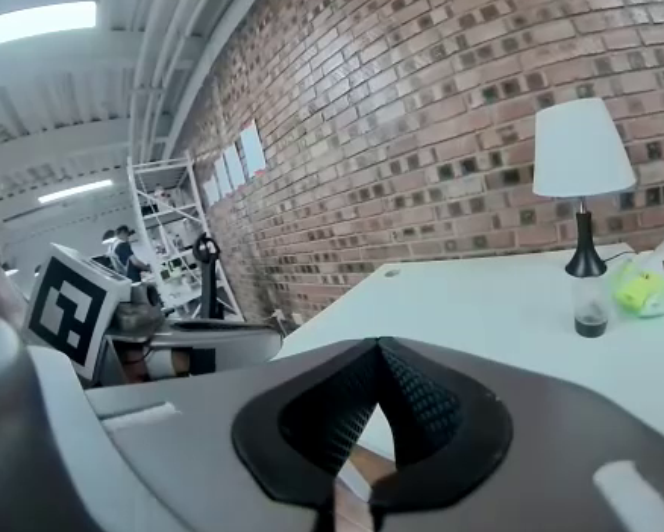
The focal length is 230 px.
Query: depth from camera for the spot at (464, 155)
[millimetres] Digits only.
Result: 535
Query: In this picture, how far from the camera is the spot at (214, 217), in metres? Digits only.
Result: 2.094
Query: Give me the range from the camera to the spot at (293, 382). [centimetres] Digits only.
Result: 7.6
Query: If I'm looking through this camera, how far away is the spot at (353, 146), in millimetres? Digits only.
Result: 783
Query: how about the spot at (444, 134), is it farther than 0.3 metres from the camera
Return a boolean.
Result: True
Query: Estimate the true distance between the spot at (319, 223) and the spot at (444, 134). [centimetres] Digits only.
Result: 69.3
